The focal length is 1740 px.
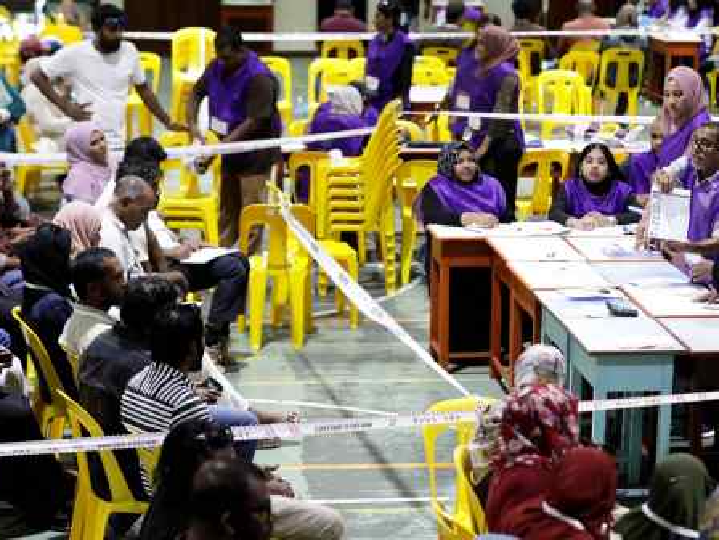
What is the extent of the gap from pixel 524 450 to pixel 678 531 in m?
0.61

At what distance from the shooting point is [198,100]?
32.6ft

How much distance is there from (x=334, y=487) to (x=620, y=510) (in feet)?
3.92

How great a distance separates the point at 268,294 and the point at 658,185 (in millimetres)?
2863

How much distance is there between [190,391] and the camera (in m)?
5.42

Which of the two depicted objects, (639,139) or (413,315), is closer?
(413,315)

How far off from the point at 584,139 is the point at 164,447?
626 cm

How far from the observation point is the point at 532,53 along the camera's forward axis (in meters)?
16.7

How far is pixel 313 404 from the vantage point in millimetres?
7772

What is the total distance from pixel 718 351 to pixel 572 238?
1.91m

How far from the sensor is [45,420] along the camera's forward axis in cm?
666

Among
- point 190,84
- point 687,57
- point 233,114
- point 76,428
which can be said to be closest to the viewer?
point 76,428

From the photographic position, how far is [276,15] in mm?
19855

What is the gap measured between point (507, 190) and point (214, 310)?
2.37 metres

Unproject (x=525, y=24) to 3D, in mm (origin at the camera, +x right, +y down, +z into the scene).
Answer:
(1491, -2197, 15578)

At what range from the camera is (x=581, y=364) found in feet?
21.3

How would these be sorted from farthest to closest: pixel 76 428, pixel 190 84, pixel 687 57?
pixel 687 57 → pixel 190 84 → pixel 76 428

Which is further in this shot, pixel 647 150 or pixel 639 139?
pixel 639 139

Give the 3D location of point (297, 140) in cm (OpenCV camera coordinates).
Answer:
(-36, -74, 999)

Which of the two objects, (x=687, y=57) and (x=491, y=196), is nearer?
(x=491, y=196)

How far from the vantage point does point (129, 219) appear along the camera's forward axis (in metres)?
7.44

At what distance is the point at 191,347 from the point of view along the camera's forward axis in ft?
18.0

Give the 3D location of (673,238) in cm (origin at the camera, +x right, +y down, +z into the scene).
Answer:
(132, -13, 729)
